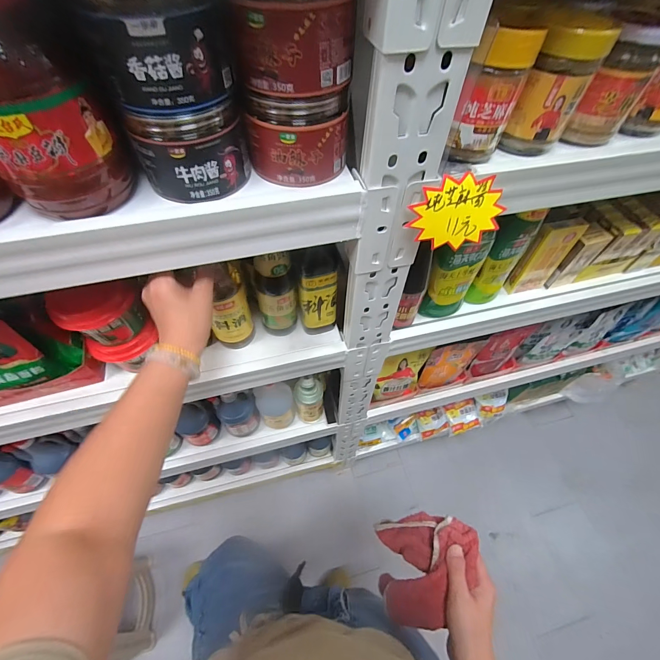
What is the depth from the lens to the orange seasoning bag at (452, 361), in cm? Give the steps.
Edges: (418, 387), (487, 340)
Actual span parallel to the image plane ≈ 21.1 cm
Span in the image = √((487 - 418)² + (387 - 340)²) = 83 px
Focal length ≈ 340 px
Depth = focal length × actual span / span in the image = 340 × 21.1 / 83 = 86.4 cm
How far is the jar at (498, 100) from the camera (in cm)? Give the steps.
Edges: (517, 27), (458, 162)
Actual span parallel to the image plane ≈ 14.1 cm
Span in the image = √((517 - 458)² + (162 - 27)²) = 147 px
Depth = focal length × actual span / span in the image = 340 × 14.1 / 147 = 32.6 cm
